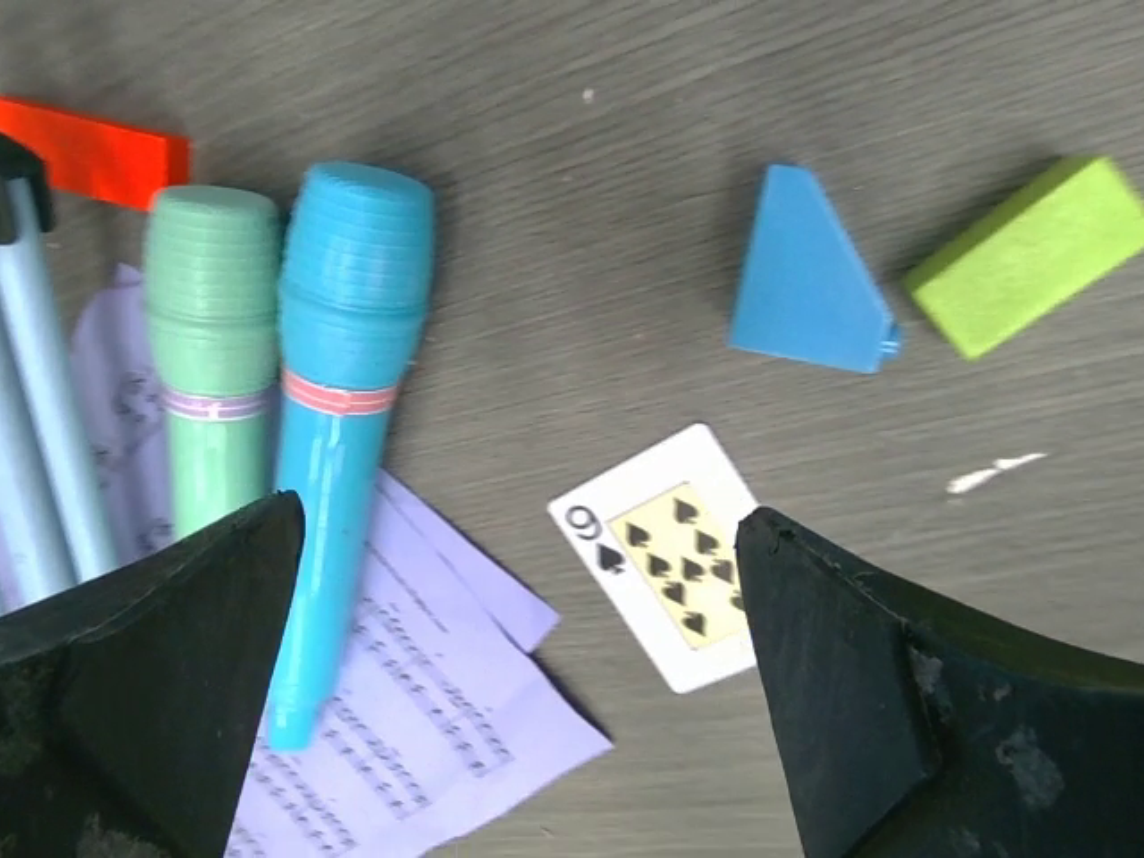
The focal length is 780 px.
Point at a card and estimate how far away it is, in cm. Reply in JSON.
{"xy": [649, 519], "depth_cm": 26.5}
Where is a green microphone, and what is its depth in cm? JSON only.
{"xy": [211, 227], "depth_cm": 22.4}
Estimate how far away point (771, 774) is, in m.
0.288
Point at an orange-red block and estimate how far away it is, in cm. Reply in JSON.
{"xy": [111, 161], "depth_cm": 25.5}
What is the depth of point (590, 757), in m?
0.306
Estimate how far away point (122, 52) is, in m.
0.256
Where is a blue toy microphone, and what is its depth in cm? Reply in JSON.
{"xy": [360, 249], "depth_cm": 21.4}
